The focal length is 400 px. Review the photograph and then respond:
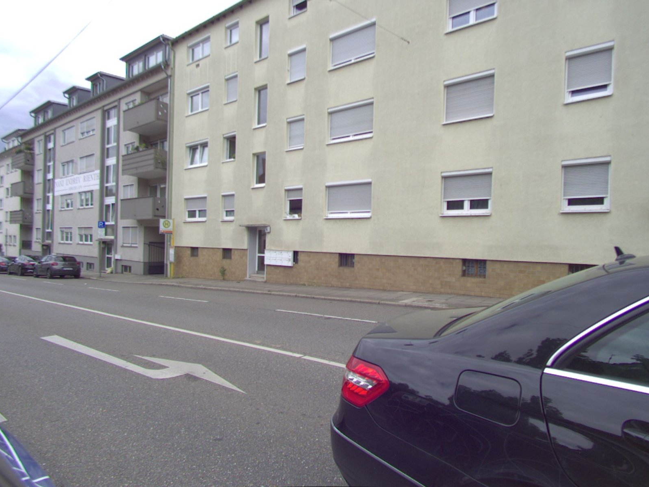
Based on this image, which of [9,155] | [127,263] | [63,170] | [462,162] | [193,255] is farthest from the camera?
[9,155]

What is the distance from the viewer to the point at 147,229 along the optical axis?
1026 inches

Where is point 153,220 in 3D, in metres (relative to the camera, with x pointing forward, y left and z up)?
(25.08, 10.58, 1.35)

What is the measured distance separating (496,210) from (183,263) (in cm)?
1717

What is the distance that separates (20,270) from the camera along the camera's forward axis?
32.3 meters

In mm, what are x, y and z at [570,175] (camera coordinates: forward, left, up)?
(10935, -6684, 1811)

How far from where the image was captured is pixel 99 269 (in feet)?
98.4

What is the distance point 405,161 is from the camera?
1392cm

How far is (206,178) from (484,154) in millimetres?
14512

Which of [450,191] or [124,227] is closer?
[450,191]

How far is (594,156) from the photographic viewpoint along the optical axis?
10.5m

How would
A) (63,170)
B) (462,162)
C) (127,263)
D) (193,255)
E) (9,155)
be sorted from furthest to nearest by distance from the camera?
(9,155)
(63,170)
(127,263)
(193,255)
(462,162)

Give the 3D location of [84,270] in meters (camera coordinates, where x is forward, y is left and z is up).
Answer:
(31.94, 18.85, -2.05)

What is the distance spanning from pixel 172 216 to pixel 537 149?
63.4 feet

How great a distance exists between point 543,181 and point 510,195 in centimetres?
93

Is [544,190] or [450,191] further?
[450,191]

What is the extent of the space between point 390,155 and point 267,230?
22.0ft

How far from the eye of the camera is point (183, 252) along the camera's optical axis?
22.9 m

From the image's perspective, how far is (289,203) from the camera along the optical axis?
17.8m

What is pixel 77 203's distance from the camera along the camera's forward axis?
3297 cm

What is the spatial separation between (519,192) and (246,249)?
1225cm

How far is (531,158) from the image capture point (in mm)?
11398
